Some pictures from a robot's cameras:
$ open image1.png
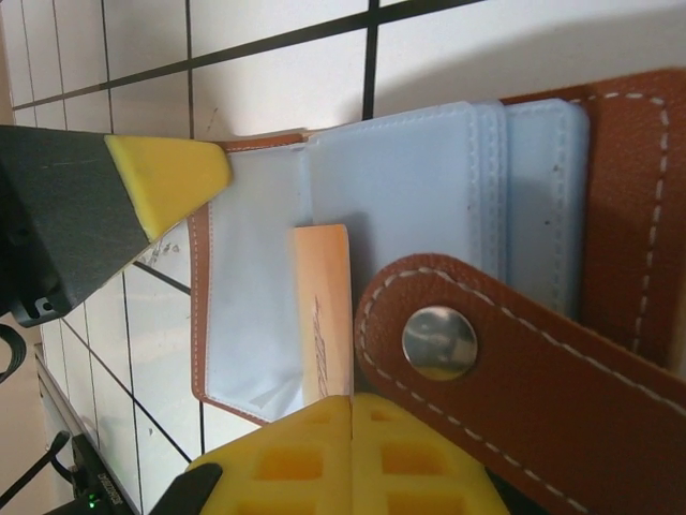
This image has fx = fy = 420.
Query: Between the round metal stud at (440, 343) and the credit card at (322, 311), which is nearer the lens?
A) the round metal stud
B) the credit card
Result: A)
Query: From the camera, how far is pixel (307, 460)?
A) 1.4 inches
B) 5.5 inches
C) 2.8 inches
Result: C)
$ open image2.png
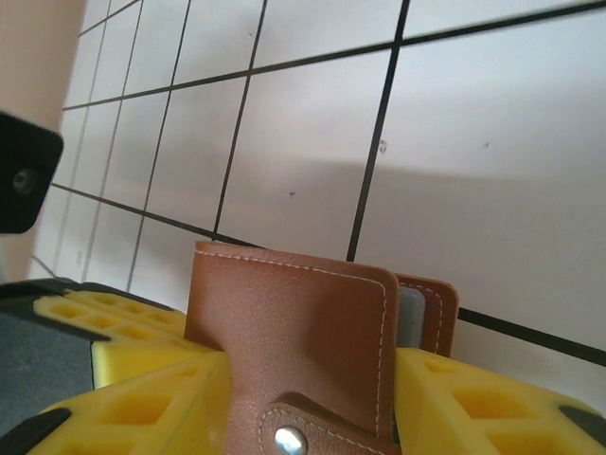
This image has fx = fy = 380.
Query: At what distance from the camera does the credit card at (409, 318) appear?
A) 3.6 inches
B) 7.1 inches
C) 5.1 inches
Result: A)
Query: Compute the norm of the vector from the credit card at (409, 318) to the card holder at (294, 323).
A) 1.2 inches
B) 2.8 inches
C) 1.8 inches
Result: A)
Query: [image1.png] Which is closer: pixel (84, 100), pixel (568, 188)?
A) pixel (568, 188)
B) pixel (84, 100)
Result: A)
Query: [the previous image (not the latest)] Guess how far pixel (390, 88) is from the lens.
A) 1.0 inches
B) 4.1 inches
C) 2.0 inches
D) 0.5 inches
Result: B)
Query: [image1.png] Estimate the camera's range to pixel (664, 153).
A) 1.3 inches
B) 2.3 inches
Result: B)
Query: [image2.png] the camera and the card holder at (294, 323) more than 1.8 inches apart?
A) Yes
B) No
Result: A)
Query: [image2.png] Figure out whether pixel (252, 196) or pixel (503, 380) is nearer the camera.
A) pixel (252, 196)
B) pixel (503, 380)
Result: B)
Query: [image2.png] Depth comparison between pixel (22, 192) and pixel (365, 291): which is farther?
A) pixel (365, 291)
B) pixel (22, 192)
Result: B)
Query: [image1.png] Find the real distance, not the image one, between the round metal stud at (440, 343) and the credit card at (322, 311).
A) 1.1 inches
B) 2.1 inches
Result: B)
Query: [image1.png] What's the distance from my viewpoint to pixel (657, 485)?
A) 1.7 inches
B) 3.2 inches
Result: A)
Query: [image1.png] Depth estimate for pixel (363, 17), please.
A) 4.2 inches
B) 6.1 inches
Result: A)
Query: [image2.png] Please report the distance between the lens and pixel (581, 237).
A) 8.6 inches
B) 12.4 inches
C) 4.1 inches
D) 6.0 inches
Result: C)
